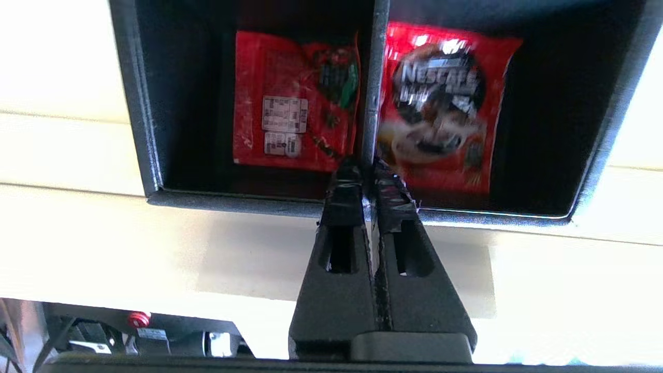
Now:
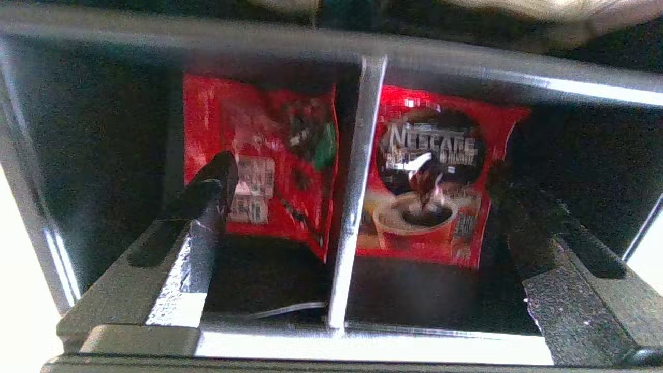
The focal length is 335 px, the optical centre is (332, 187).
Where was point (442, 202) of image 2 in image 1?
[451, 130]
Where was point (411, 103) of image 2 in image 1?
[420, 40]
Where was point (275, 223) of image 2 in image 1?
[307, 155]
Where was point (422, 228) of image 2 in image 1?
[435, 156]
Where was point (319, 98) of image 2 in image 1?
[344, 47]
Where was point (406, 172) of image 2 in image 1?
[418, 103]
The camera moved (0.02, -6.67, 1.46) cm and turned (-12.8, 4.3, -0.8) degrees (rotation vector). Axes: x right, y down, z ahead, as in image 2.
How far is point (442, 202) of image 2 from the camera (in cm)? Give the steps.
In image 1: (451, 130)
Lens distortion: small
With the camera's turn undone = (451, 130) rotated by (12.8, -4.3, 0.8) degrees = (431, 53)
Disparity in y = 53 − 202 = -149 px
Pixels from centre = 53 − 187 = -134 px
Depth = (focal length × move down − pixels from centre × move ahead) / disparity = (335 × (-6.67) − (-134) × 1.46) / (-149) = (-2234.45 − (-195.64)) / (-149) = -2038.81 / (-149) = 13.7 cm
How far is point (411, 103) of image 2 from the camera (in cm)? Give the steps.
In image 1: (420, 40)
Lens distortion: small
With the camera's turn undone = (420, 40) rotated by (12.8, -4.3, 0.8) degrees = (406, -56)
Disparity in y = -56 − 103 = -159 px
Pixels from centre = -56 − 187 = -243 px
Depth = (focal length × move down − pixels from centre × move ahead) / disparity = (335 × (-6.67) − (-243) × 1.46) / (-159) = (-2234.45 − (-354.78)) / (-159) = -1879.67 / (-159) = 11.8 cm
